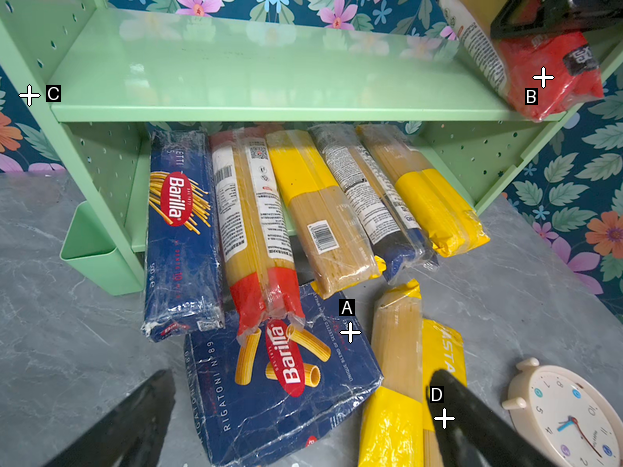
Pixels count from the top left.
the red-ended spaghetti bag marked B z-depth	24.1 cm
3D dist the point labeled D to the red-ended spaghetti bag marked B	29.3 cm
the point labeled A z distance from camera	33.3 cm
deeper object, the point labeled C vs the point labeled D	the point labeled C
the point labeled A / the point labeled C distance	34.9 cm
